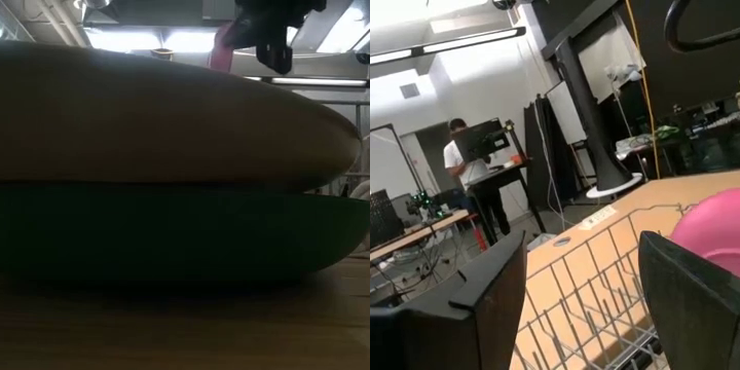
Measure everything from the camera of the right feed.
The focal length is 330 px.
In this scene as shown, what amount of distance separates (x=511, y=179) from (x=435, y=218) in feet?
2.601

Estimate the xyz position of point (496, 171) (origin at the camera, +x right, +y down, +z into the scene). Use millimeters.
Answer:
(-542, -119, 3104)

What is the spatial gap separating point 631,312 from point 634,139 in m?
2.164

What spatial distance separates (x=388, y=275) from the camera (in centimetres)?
298.9

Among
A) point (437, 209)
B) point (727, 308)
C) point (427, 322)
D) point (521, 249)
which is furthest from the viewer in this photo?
point (437, 209)

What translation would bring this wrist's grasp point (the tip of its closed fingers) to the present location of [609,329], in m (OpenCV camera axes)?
(0.094, 0.252, 0.512)

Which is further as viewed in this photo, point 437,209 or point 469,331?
point 437,209

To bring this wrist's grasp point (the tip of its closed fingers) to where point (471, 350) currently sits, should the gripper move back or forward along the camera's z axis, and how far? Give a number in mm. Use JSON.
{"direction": "back", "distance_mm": 64}

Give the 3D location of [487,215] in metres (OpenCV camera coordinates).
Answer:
(-0.661, 0.298, 3.263)

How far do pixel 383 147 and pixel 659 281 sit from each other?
12.435 feet

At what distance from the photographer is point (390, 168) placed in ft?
11.276

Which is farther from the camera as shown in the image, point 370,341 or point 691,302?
point 691,302

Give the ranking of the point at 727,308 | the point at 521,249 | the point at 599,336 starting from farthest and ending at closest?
the point at 599,336 > the point at 521,249 > the point at 727,308

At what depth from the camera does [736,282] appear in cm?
7.1

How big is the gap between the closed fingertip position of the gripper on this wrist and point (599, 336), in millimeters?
568

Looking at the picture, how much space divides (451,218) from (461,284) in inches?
116.96

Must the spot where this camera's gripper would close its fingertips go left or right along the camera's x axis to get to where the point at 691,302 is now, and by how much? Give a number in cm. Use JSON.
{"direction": "right", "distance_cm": 2.1}

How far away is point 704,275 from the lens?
7.4cm

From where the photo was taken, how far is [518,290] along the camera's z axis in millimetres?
74

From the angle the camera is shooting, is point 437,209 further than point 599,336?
Yes

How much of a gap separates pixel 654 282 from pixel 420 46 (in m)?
3.679

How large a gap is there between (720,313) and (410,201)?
358.1 cm

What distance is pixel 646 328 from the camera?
0.580m

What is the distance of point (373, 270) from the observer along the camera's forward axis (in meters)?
2.920

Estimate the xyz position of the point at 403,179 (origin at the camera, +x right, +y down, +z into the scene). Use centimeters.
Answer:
(-159.5, -5.9, 348.0)

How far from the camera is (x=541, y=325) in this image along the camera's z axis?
71.8 cm

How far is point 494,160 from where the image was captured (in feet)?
10.753
